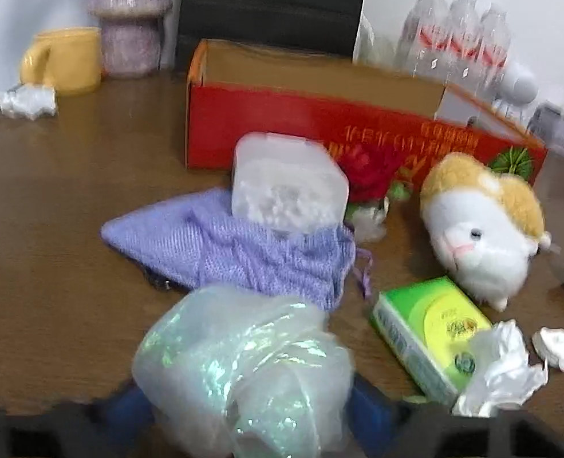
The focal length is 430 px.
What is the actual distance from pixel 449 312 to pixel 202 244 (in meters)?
0.125

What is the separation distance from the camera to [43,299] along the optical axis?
18.8 centimetres

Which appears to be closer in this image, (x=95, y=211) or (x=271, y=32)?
(x=95, y=211)

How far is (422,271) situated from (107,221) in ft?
0.661

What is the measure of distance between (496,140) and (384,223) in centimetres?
14.0

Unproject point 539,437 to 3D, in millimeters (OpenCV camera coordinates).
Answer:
(58, 43, 73)

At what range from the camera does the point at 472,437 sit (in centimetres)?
8.1

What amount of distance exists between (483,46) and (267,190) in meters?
0.635

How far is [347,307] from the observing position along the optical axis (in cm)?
22.1

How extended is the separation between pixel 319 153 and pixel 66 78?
38.7cm

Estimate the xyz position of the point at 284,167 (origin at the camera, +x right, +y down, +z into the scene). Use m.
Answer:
(0.002, -0.035, 0.242)

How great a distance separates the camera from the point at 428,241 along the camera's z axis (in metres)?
0.294

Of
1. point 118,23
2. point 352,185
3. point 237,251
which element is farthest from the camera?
point 118,23

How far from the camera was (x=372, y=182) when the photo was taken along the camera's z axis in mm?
282

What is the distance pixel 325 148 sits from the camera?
1.066 feet

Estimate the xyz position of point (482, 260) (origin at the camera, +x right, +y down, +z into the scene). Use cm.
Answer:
(11.3, 1.5, 22.2)

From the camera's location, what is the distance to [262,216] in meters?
0.236

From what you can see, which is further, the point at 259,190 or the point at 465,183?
the point at 465,183

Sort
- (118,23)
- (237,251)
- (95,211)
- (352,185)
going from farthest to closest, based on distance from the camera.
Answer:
1. (118,23)
2. (352,185)
3. (95,211)
4. (237,251)

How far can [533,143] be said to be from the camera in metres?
0.345

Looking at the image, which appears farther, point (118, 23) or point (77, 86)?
point (118, 23)

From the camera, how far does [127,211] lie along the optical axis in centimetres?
26.7

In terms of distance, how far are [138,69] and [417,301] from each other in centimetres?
55.5
